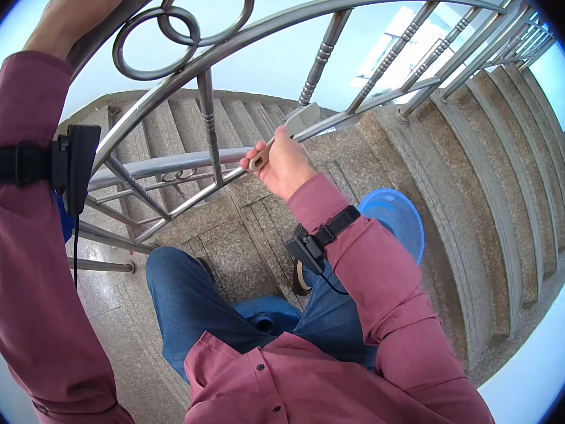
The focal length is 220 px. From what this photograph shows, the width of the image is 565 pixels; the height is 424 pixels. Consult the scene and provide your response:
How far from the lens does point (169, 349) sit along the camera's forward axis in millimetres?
364

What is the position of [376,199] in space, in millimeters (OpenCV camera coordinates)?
(347, -48, 749)

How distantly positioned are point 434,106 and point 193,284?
118.3 centimetres

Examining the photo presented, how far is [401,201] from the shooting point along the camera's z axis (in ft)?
2.508

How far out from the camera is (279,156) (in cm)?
32.9

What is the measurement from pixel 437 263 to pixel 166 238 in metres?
1.366

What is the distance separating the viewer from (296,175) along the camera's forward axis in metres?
0.319

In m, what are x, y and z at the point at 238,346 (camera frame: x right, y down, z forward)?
(-0.088, 0.277, 0.381)

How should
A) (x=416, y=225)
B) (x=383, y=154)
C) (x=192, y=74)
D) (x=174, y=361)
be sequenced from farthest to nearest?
(x=383, y=154) > (x=416, y=225) > (x=174, y=361) > (x=192, y=74)

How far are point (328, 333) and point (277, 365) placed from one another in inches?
5.02

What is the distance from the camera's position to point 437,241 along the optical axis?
2.448ft

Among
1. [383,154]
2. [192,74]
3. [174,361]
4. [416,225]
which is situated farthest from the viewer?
[383,154]

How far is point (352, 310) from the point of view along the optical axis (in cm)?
33.8

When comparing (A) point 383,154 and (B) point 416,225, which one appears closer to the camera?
(B) point 416,225

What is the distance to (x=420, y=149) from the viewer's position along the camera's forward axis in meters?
0.811

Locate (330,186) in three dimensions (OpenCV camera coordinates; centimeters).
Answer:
(6.9, -3.7, 30.2)

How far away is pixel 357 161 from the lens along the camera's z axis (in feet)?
2.856

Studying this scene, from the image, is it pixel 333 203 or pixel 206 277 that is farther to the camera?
pixel 206 277

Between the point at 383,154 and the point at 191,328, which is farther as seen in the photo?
the point at 383,154

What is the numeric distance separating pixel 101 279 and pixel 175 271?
137.3 cm

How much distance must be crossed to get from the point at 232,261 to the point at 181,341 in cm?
58.3

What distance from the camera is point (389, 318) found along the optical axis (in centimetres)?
23.5

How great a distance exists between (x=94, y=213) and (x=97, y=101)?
114.7cm
